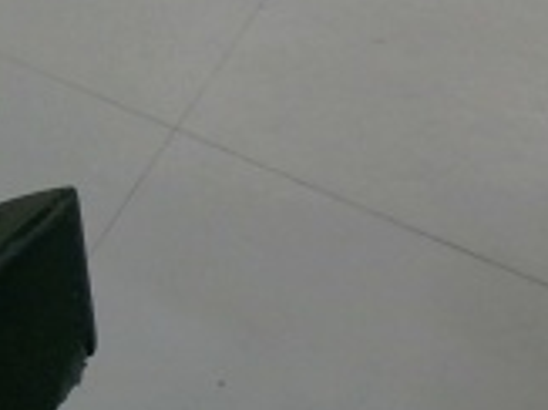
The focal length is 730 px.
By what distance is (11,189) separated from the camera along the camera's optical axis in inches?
8.85

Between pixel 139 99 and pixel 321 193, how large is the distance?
0.066 metres

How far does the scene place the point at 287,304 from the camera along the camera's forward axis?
194 mm

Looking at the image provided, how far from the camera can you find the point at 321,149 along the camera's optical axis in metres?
0.212

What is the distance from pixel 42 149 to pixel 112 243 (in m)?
0.041

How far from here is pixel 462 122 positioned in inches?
8.15

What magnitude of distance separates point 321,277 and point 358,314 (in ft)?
0.047

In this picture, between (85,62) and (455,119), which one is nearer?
(455,119)

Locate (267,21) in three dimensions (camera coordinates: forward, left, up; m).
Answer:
(0.234, 0.001, 0.059)

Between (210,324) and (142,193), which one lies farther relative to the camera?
(142,193)

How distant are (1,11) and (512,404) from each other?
204 mm

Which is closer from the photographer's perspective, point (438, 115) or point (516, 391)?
point (516, 391)

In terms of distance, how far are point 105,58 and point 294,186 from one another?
3.08 inches

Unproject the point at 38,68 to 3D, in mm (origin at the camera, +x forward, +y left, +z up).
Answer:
(243, 73, 44)

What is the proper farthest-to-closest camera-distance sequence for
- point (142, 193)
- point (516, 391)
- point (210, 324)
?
point (142, 193) > point (210, 324) > point (516, 391)

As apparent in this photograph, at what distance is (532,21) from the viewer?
217mm

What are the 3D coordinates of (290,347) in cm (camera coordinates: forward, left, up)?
(19.0, -0.5, -3.6)

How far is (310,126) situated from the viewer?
215 millimetres

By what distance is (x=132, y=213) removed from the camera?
0.703ft

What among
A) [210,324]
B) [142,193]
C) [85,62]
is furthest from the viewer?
[85,62]

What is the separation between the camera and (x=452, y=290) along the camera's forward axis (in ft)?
0.614

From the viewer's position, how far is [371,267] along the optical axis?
0.194 metres

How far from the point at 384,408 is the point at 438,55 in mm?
106
